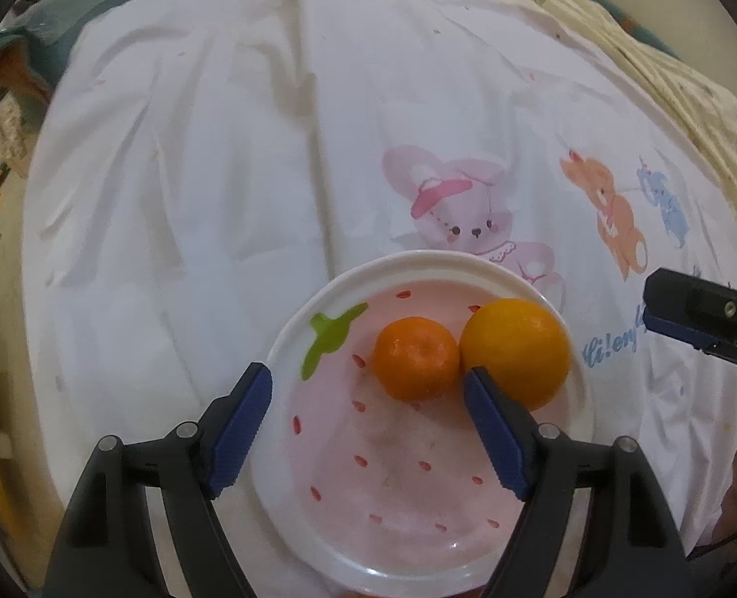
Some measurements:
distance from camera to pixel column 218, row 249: 0.157 m
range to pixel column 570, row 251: 0.191 m
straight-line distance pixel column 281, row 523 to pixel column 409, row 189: 0.211 m
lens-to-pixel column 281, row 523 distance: 0.108 m
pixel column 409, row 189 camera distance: 0.197 m
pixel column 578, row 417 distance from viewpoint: 0.149 m
